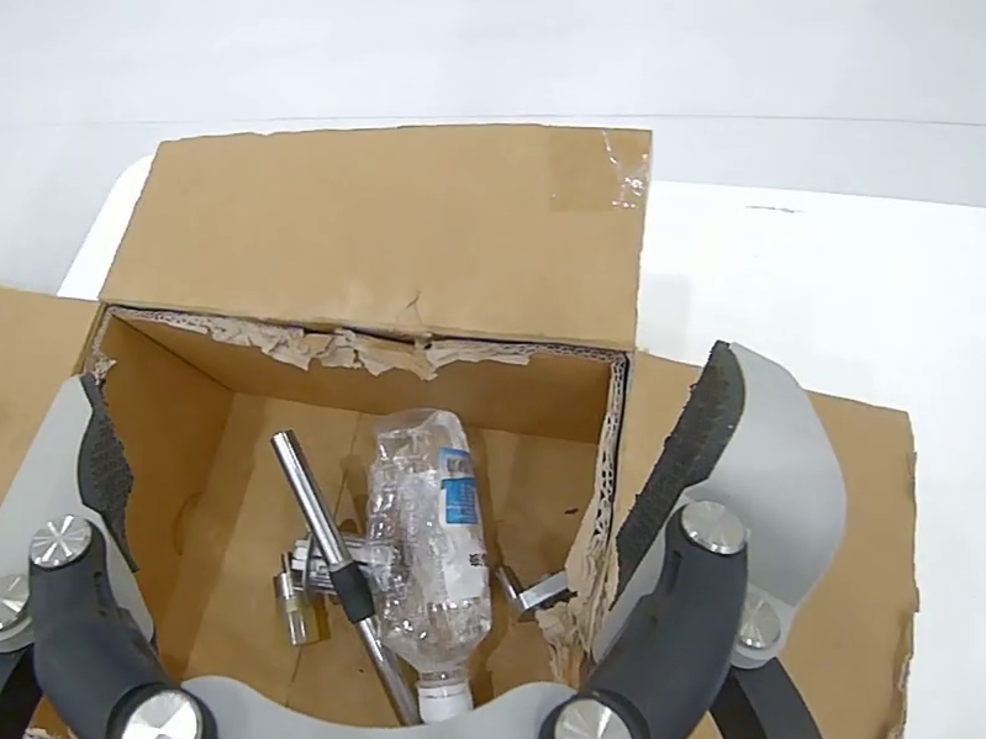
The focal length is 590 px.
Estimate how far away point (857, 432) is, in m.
0.23
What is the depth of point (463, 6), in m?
1.53
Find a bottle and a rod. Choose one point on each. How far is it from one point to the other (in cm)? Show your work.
Bottle: at (425, 528), depth: about 34.8 cm
Rod: at (320, 518), depth: about 36.2 cm
Gap across the image: about 6.4 cm
Depth gap = 36.2 - 34.8 = 1.4 cm
Straight-line distance = sqrt(gap across the image^2 + depth gap^2) = sqrt(6.4^2 + 1.4^2) = 6.6 cm
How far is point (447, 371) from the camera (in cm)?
32.6
